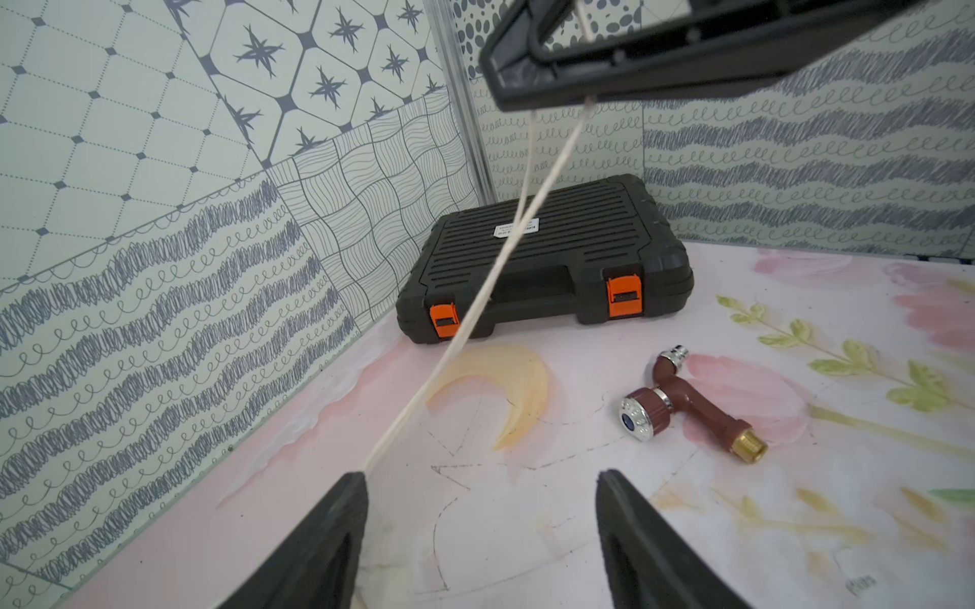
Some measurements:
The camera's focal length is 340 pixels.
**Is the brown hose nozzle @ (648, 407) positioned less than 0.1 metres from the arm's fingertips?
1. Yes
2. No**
2. No

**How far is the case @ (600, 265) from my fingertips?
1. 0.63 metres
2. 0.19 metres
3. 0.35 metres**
3. 0.35 metres

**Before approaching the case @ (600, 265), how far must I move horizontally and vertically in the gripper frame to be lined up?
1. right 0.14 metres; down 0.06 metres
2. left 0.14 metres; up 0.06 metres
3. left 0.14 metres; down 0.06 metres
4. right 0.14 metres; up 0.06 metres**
1. right 0.14 metres; down 0.06 metres

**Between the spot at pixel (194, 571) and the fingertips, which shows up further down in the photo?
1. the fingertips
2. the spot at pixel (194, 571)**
2. the spot at pixel (194, 571)

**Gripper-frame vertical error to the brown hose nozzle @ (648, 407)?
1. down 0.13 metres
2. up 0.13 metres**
1. down 0.13 metres

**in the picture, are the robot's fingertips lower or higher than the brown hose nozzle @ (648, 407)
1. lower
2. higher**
1. lower

